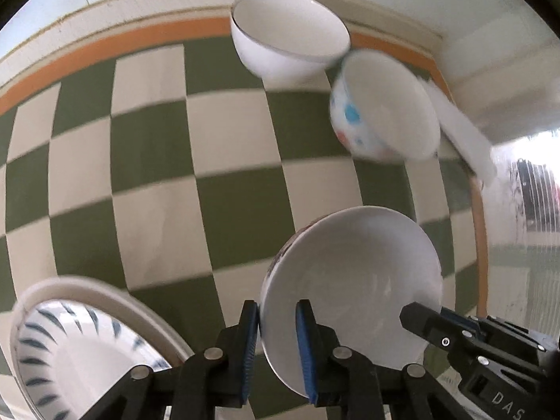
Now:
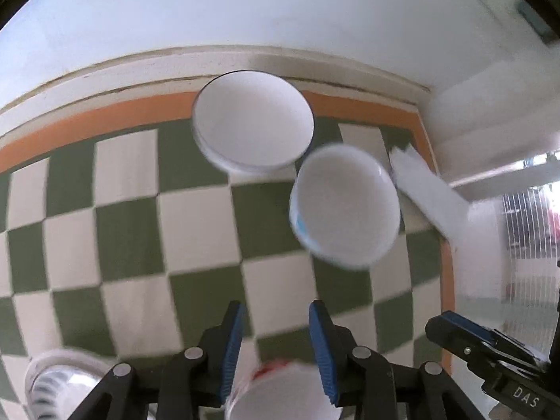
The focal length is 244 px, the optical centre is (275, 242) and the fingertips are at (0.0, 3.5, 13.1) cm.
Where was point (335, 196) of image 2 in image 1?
[377, 98]
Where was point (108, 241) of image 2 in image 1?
[125, 148]
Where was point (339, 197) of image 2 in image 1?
[381, 100]
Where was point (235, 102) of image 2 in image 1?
[270, 14]
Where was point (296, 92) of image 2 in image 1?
[328, 10]
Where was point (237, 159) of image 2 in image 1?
[282, 48]
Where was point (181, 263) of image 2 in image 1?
[212, 165]
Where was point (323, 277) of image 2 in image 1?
[367, 185]
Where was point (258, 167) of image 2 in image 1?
[303, 58]
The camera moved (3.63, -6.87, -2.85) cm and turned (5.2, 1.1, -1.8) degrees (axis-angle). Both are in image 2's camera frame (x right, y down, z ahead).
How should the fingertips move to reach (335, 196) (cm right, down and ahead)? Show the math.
Same point in image 1: (377, 98)
Lens distortion: too large to triangulate
Depth by eye: about 22.4 cm
Right of the camera: about 5.8 cm
Down from the camera: about -4.4 cm
From the fingertips = (right, down, depth) - fingertips = (5.8, -4.4, 22.4) - (0.0, 3.5, 13.1) = (5.8, -7.9, 9.3) cm
Between the fingers? no
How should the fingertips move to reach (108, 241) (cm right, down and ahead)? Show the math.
Same point in image 1: (125, 148)
Lens distortion: too large to triangulate
Depth by eye: about 20.2 cm
Right of the camera: about -16.6 cm
Down from the camera: about -0.1 cm
From the fingertips = (right, down, depth) - fingertips = (-16.6, -0.1, 20.2) - (0.0, 3.5, 13.1) = (-16.6, -3.6, 7.1) cm
Between the fingers? no
